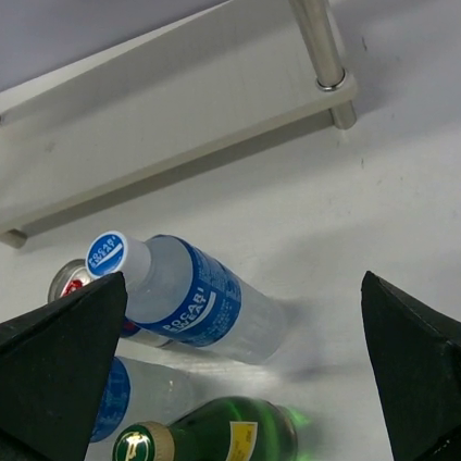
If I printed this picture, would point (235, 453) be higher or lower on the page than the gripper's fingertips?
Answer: lower
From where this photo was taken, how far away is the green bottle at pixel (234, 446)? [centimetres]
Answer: about 25.4 centimetres
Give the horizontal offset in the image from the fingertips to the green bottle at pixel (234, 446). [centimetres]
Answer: left: 0.8 centimetres
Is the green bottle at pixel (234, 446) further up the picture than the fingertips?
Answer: no
